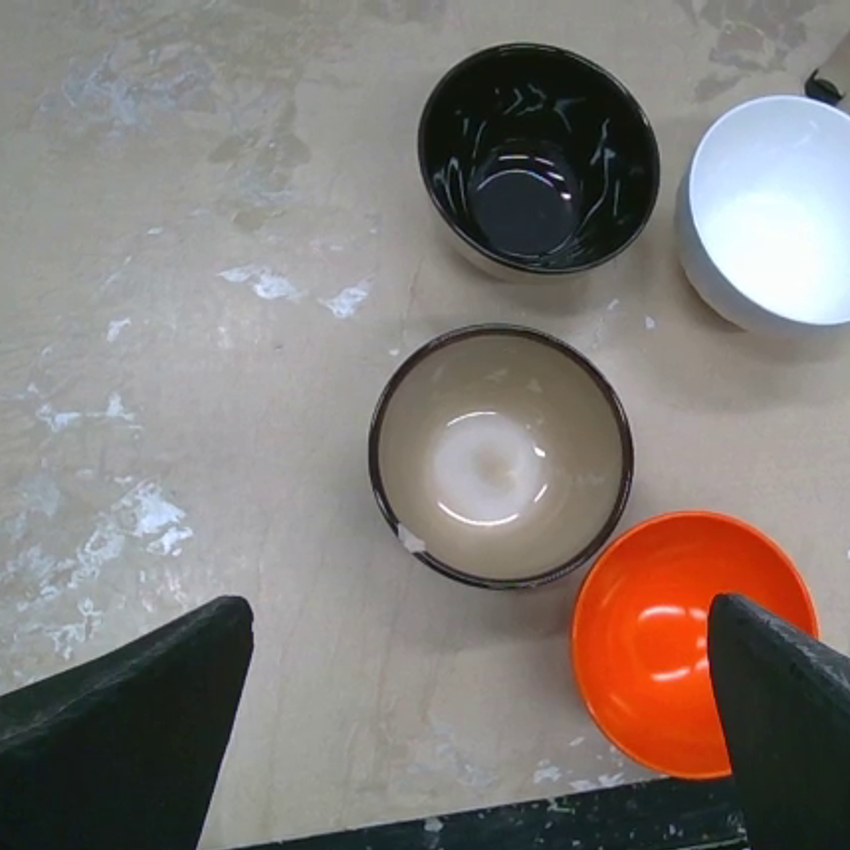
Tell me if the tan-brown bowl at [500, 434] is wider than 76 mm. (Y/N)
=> Y
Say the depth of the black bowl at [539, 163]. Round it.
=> 39 cm.
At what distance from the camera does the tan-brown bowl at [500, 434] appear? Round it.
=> 37 cm, roughly.
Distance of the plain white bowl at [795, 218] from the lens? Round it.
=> Close to 41 cm.
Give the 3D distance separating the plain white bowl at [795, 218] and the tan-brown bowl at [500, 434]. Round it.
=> Close to 20 cm.
